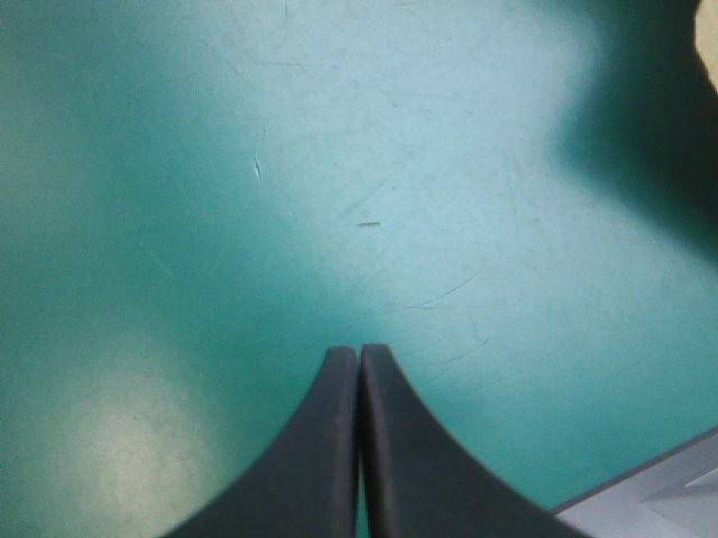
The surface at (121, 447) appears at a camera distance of 0.219 m.
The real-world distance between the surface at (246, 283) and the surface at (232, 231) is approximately 0.022 m.
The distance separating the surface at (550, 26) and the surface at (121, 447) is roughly 0.249 m.
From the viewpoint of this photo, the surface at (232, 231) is 0.230 m away.
